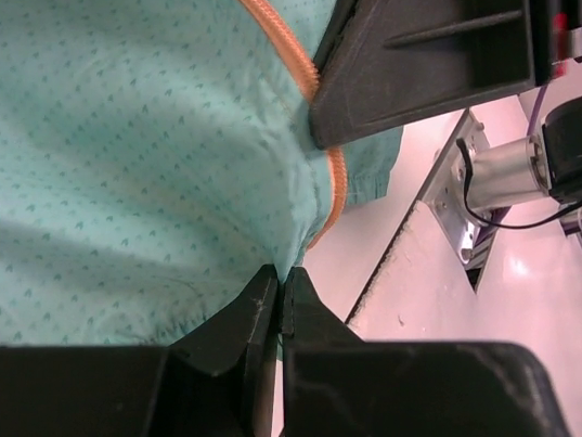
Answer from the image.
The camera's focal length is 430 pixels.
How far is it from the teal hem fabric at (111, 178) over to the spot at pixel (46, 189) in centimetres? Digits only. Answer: 2.4
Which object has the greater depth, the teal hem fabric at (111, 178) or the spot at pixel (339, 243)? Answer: spot at pixel (339, 243)
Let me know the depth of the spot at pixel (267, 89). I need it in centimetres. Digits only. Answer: 12.6
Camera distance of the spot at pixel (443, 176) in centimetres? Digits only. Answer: 44.6
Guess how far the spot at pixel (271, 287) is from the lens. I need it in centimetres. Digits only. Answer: 12.0
